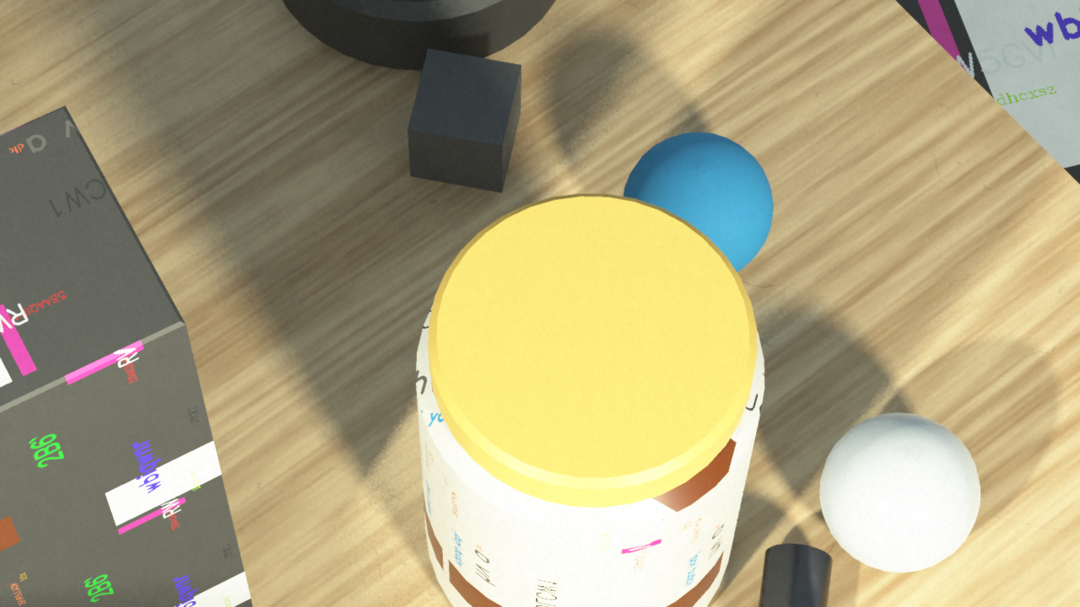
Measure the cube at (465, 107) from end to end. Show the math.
Actual span ≈ 3.8 cm
Endpoints: (452, 183), (475, 57)
Span in the image = √((475 − 452)² + (183 − 57)²) = 128 px
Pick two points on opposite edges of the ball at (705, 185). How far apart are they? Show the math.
Actual span ≈ 4.0 cm
Endpoints: (650, 149), (770, 229)
Span in the image = √((770 − 650)² + (229 − 149)²) = 144 px
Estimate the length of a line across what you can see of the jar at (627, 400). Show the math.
Actual span ≈ 8.2 cm
Endpoints: (417, 400), (762, 400)
Span in the image = 762 − 417 = 345 px
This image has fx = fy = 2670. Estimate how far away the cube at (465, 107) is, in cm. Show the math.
Depth = focal length × actual span ÷ span in the image = 2670 × 3.8 ÷ 128 = 79.3 cm
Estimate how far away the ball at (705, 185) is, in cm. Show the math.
Depth = focal length × actual span ÷ span in the image = 2670 × 4.0 ÷ 144 = 74.2 cm
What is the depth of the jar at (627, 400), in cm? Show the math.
Depth = focal length × actual span ÷ span in the image = 2670 × 8.2 ÷ 345 = 63.5 cm
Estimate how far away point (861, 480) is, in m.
0.700
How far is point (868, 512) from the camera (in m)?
0.699
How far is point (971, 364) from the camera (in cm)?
75.8
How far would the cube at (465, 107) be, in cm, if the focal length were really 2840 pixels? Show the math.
Depth = focal length × actual span ÷ span in the image = 2840 × 3.8 ÷ 128 = 84.3 cm
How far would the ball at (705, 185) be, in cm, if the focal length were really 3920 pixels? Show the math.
Depth = focal length × actual span ÷ span in the image = 3920 × 4.0 ÷ 144 = 108.9 cm
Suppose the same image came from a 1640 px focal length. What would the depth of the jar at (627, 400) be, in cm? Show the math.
Depth = focal length × actual span ÷ span in the image = 1640 × 8.2 ÷ 345 = 39.0 cm
